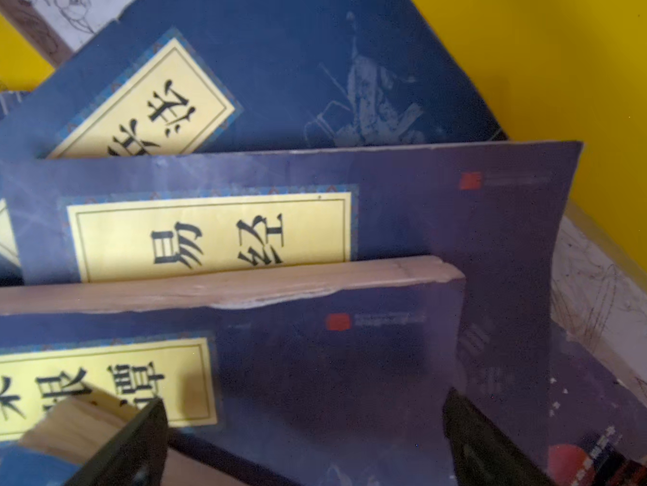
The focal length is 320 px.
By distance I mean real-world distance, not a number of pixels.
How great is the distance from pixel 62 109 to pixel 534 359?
0.196 meters

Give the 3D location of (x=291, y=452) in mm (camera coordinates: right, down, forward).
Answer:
(-11, 66, 111)

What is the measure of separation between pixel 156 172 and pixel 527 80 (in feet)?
0.565

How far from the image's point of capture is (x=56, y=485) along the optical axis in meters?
0.087

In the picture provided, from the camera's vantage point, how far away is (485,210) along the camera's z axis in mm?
119

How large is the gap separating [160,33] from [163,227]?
6.4cm

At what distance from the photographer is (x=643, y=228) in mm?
179

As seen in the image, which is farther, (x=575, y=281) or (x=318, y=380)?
(x=575, y=281)

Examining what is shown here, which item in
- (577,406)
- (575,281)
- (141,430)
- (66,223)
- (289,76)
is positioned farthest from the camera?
(575,281)

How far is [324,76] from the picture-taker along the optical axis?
0.125m

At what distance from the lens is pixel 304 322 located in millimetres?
101

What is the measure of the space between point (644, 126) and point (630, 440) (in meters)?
0.143

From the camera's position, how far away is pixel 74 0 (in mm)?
132

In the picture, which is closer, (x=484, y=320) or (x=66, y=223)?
(x=66, y=223)

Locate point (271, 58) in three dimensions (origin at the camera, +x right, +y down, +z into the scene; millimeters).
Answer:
(-20, -65, 120)

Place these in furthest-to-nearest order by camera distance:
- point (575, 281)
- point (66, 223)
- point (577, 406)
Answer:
1. point (575, 281)
2. point (577, 406)
3. point (66, 223)

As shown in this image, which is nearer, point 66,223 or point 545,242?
point 66,223

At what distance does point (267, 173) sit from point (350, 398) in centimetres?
7.5

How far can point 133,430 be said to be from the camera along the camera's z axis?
79 millimetres

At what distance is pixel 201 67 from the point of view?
0.115m

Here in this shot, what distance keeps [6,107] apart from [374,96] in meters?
0.138

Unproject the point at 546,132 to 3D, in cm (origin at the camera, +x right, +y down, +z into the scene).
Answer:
(11.1, -5.1, 16.6)

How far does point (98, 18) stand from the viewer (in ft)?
0.441
